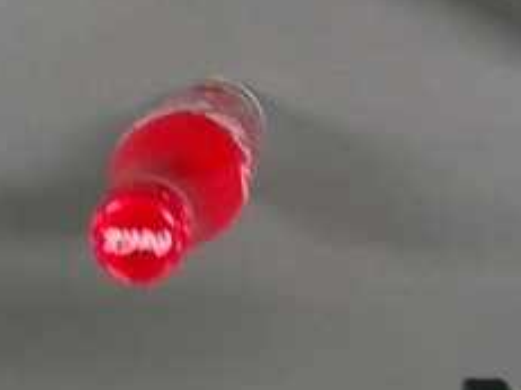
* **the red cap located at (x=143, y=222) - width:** 2.8 centimeters.
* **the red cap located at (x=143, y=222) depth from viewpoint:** 25.3 centimeters.
